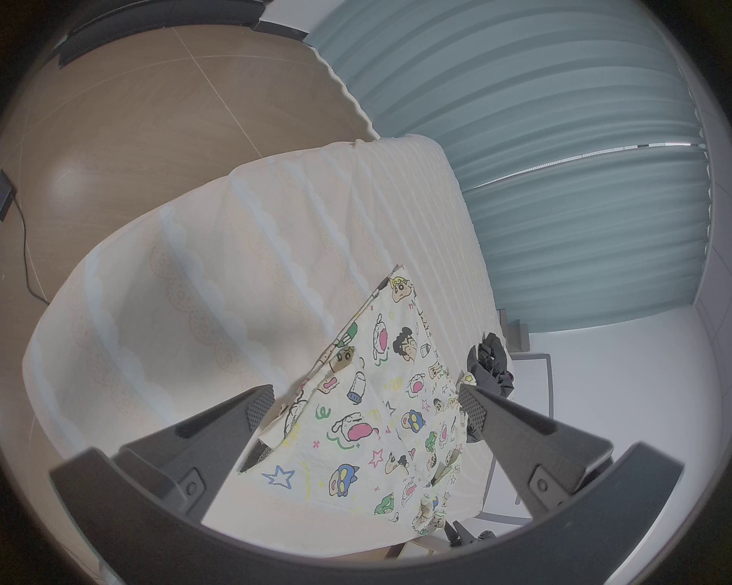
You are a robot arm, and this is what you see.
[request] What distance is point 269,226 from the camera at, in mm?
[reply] About 171 millimetres.
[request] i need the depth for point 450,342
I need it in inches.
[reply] About 18.7 inches.
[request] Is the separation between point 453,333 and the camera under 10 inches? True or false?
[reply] False.
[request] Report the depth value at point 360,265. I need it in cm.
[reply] About 26.0 centimetres.
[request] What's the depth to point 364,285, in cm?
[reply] About 26.0 centimetres.
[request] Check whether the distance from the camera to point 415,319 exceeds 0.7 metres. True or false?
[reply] False.
